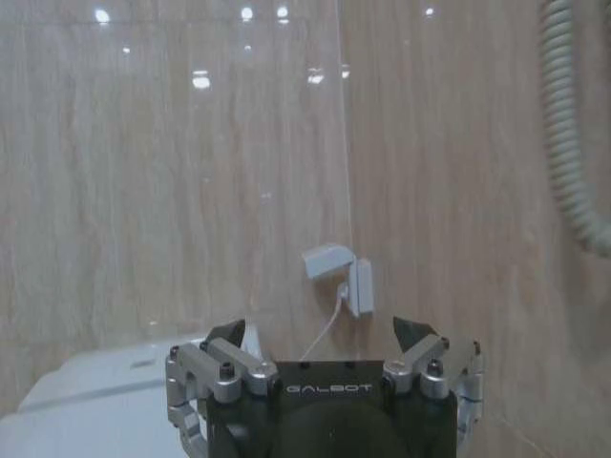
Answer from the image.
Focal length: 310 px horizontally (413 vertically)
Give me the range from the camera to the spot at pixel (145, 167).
0.768 m
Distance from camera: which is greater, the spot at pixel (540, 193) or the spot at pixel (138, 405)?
The spot at pixel (138, 405)
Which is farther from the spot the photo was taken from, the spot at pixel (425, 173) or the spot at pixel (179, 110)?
The spot at pixel (179, 110)
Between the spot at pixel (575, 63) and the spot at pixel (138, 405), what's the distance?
0.556 m
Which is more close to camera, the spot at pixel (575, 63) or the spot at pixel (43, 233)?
The spot at pixel (575, 63)
